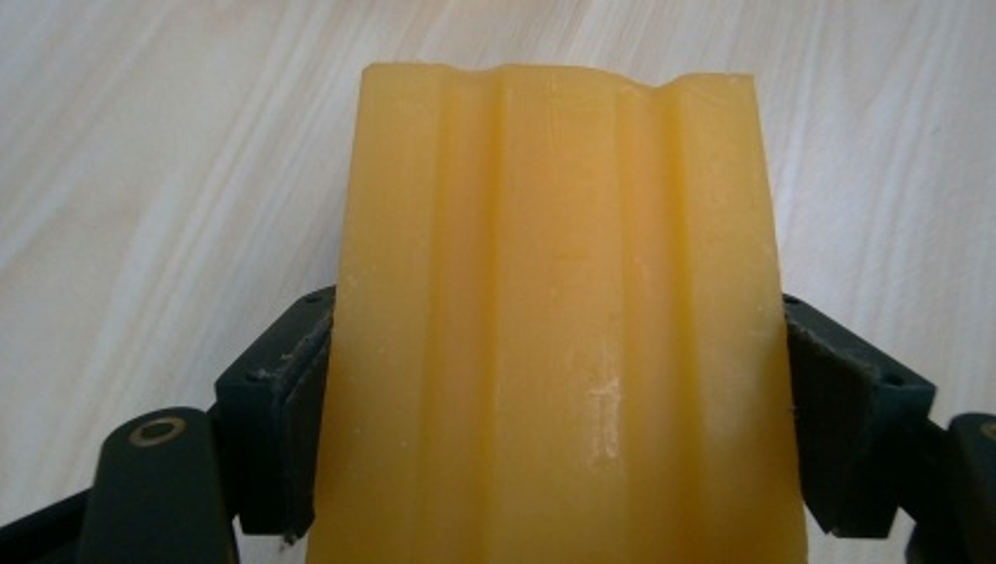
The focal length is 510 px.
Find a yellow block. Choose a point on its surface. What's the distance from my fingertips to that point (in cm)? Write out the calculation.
Where the fingertips would meet: pixel (541, 316), depth ≈ 11.4 cm
Yellow block: pixel (557, 428), depth ≈ 7.1 cm
Forward = object depth − fingertip depth = 7.1 − 11.4 = -4.3 cm
Right of the fingertips ≈ -0.1 cm
Down from the fingertips ≈ 1.3 cm
Total distance = √(forward² + right² + down²) = √((-4.3)² + (-0.1)² + 1.3²) = 4.5 cm
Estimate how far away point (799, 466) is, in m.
0.08
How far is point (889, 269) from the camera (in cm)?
12.8
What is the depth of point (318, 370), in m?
0.07
